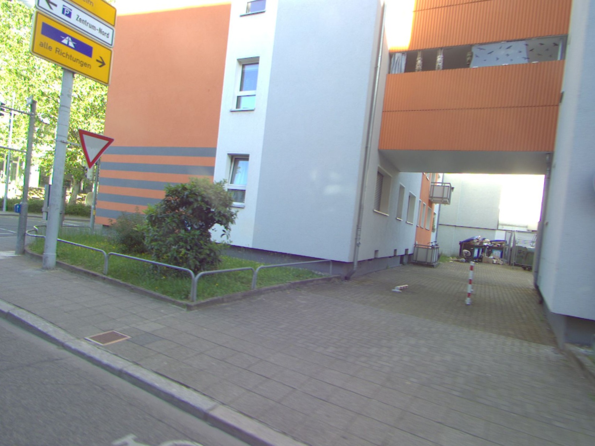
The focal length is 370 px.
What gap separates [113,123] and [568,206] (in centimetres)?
1385

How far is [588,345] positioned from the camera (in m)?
5.02

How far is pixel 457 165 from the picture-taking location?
38.5 ft

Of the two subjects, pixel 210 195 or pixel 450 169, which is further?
pixel 450 169

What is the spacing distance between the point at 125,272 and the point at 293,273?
3.57m

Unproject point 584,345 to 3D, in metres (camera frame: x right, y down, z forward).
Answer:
(3.92, 1.62, 5.04)

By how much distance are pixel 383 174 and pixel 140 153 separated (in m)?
8.47

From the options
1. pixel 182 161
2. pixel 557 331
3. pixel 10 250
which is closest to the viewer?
pixel 557 331

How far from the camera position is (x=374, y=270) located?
12.7 meters

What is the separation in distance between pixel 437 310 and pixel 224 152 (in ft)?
24.5

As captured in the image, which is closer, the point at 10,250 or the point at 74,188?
the point at 10,250

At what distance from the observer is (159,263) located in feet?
22.0

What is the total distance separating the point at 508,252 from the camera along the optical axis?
2615cm

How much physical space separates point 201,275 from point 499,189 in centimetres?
2790

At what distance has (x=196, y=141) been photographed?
11.7 meters

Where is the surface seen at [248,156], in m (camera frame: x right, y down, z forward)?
(-1.46, -1.93, 11.10)

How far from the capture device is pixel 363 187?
31.7 ft

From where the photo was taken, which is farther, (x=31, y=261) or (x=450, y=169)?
(x=450, y=169)

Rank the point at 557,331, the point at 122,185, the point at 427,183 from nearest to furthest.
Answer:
the point at 557,331
the point at 122,185
the point at 427,183

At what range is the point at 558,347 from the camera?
5.36 m

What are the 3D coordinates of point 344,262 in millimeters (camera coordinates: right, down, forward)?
(1231, 1011, 9637)

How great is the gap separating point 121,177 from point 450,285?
38.6 feet

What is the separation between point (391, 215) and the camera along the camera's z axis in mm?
13430
